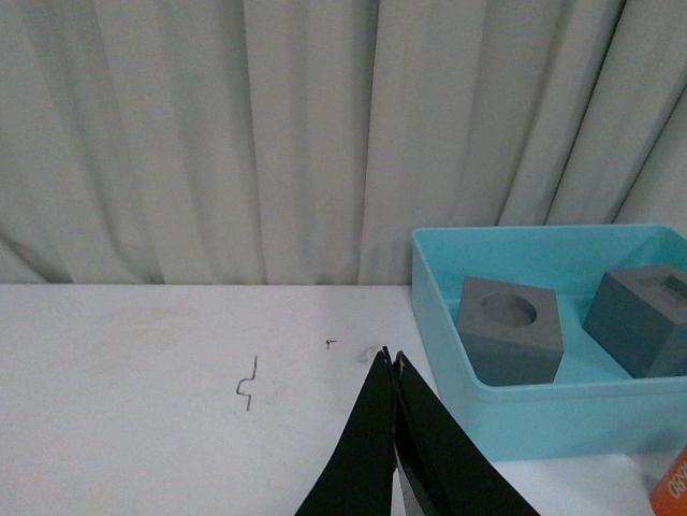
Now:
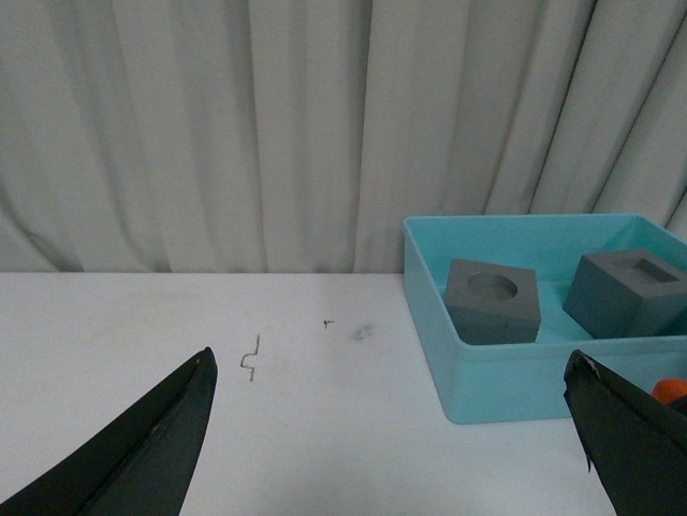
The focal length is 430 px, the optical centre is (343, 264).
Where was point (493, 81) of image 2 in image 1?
[511, 82]
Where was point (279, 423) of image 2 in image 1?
[277, 460]
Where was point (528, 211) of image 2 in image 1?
[545, 220]
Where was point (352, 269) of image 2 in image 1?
[356, 281]
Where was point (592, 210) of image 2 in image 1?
[614, 219]
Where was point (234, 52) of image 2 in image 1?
[227, 51]
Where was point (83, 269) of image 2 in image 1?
[71, 280]
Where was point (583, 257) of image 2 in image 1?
[606, 274]
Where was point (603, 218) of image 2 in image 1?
[627, 229]
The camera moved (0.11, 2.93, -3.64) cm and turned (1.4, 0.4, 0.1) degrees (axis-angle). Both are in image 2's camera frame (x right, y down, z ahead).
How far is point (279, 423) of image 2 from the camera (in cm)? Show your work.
Same point in image 1: (277, 460)
Lens distortion: small
With the camera's turn undone = (277, 460) rotated by (-1.4, -0.4, -0.1) degrees = (273, 473)
Disparity in y = 473 - 423 = 50 px
Pixels from centre = 473 - 264 = 209 px
Depth = (focal length · move down - pixels from centre · move ahead) / disparity = (430 · 2.93 - 209 · (-3.64)) / 50 = (1259.9 - (-760.76)) / 50 = 2020.66 / 50 = 40.4 cm
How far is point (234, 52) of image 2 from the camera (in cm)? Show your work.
Same point in image 1: (227, 51)
Lens distortion: small
With the camera's turn undone = (227, 51) rotated by (-1.4, -0.4, -0.1) degrees = (225, 64)
Disparity in y = 64 - 52 = 12 px
Pixels from centre = 64 - 264 = -200 px
Depth = (focal length · move down - pixels from centre · move ahead) / disparity = (430 · 2.93 - (-200) · (-3.64)) / 12 = (1259.9 - 728) / 12 = 531.9 / 12 = 44.3 cm
